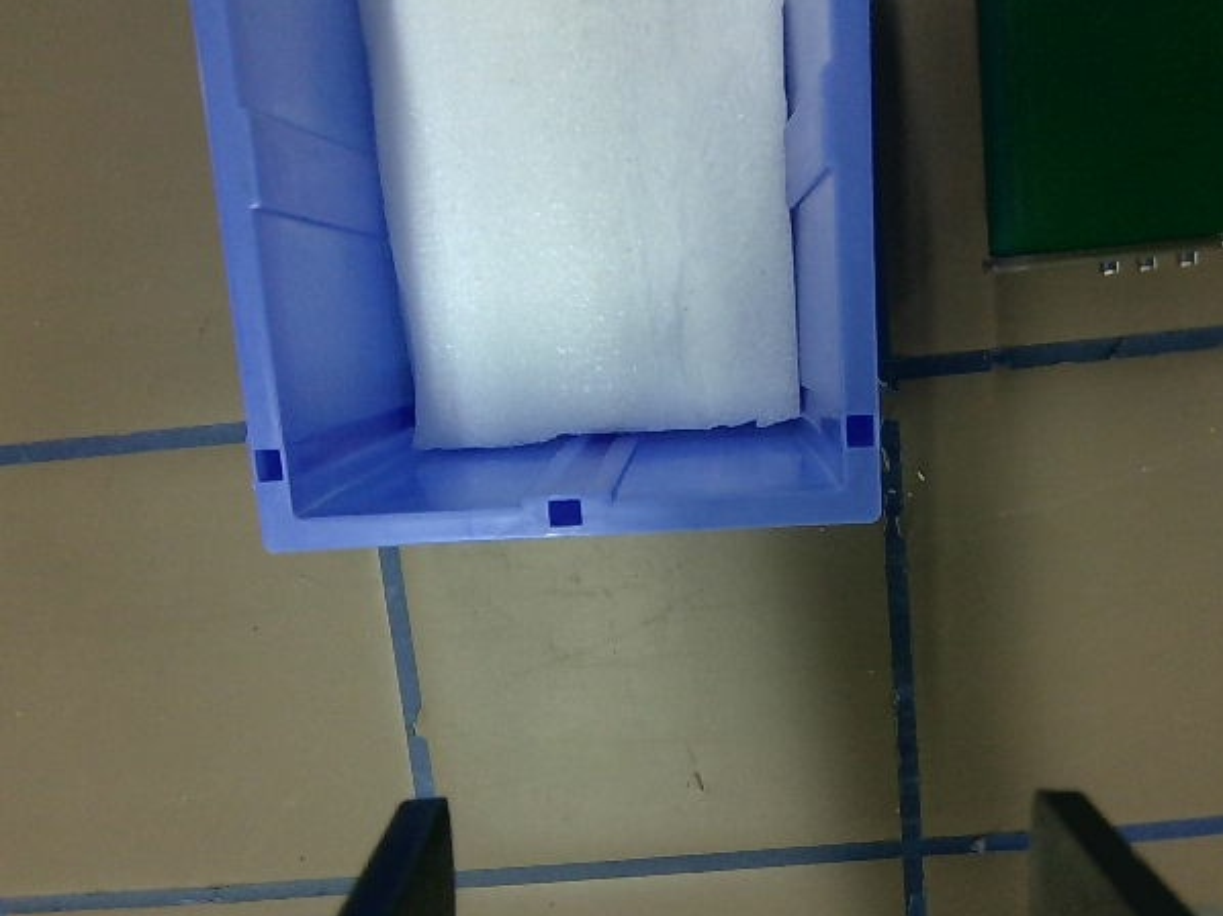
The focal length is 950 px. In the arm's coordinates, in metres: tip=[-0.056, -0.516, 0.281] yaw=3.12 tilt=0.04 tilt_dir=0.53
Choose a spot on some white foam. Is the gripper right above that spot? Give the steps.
White foam: at (579, 135)
Where the gripper would land: (711, 518)
Gap right in the image ≈ -0.052 m
Gap up in the image ≈ 0.166 m
Image right, in the arm's axes = (cos(yaw), sin(yaw)) = (cos(3.12), sin(3.12)) = (-1.000, 0.022)
Image up, in the arm's axes = (-sin(yaw), cos(yaw)) = (-0.022, -1.000)
Move = gap right · image right + gap up · image up = -0.052 · (-1.000, 0.022) + 0.166 · (-0.022, -1.000) = (0.048, -0.167) m
New position = tip + move = (-0.056, -0.516) + (0.048, -0.167) = (-0.008, -0.683) m
Length of the move = √(0.048² + (-0.167)²) = 0.174 m
Lined up (within 0.02 m)? 0.174 ≥ 0.02, so no
